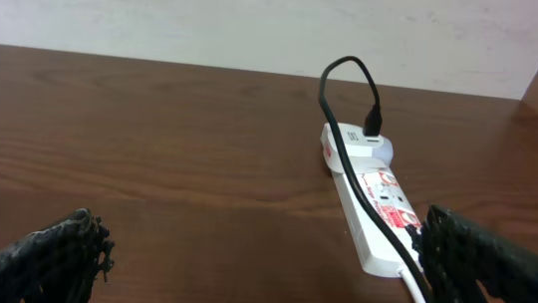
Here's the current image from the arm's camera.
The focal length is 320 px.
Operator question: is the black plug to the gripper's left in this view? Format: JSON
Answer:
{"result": false}
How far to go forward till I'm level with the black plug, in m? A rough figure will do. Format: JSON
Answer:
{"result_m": 0.25}
